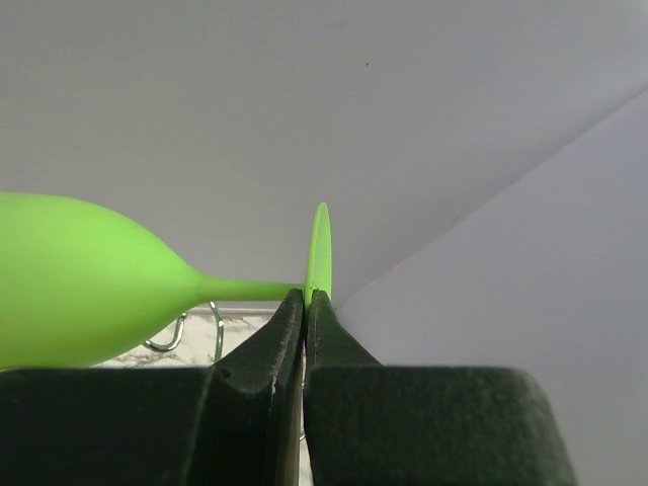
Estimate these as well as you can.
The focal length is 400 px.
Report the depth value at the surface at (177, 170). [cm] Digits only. 43.0
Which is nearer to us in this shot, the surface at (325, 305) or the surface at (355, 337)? surface at (325, 305)
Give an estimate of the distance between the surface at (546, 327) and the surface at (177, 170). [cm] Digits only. 78.5
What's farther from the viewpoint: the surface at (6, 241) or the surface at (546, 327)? surface at (546, 327)
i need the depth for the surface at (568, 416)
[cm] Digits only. 79.1
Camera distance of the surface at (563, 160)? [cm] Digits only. 84.2
